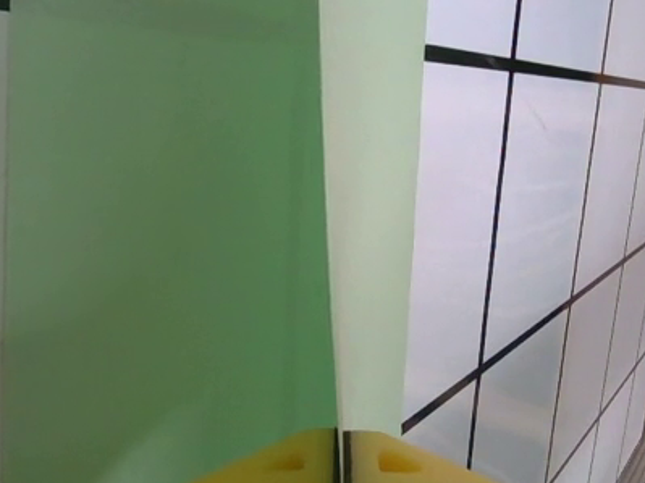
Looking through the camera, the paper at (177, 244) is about 3.9 inches away.
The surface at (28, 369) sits 3.3 inches from the camera.
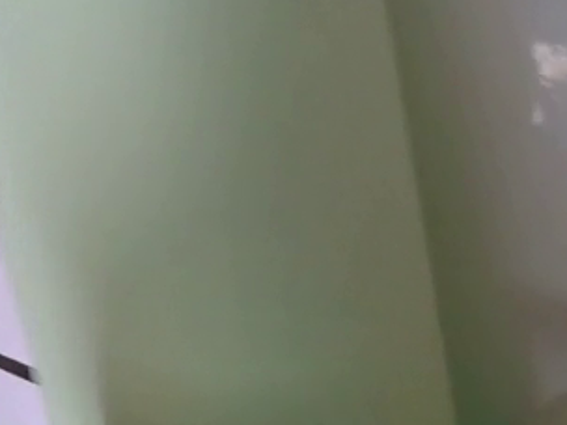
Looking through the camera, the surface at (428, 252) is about 3.7 inches away.
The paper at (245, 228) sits 3.4 inches from the camera.
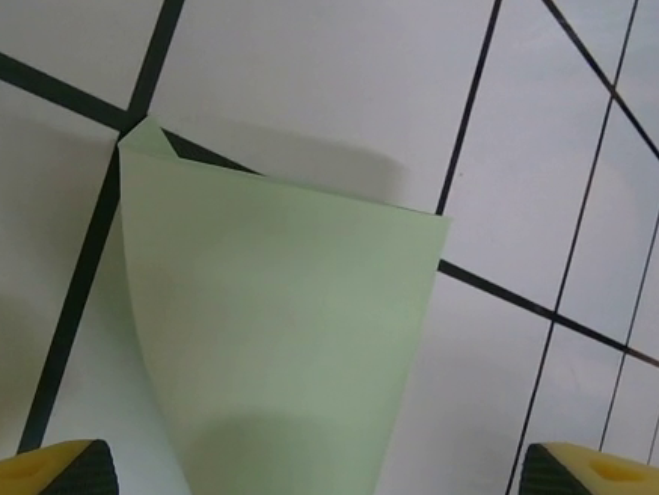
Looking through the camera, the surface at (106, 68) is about 4.0 inches away.
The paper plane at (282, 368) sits 5.3 inches from the camera.
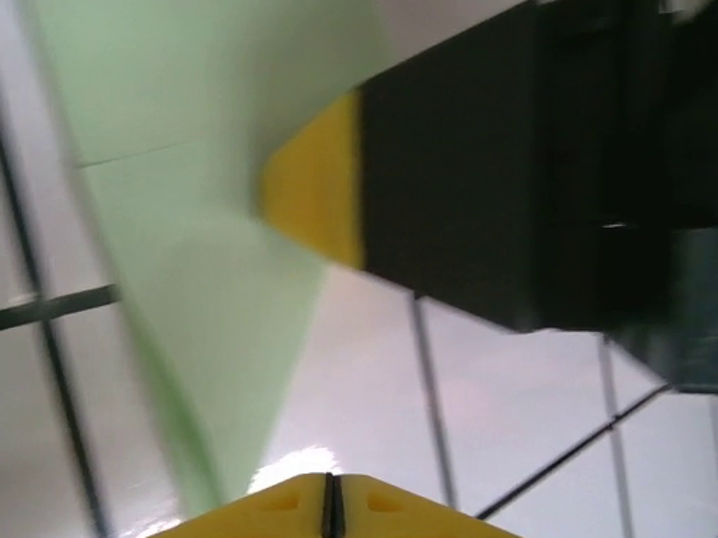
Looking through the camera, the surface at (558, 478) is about 8.5 inches away.
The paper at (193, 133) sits 5.2 inches from the camera.
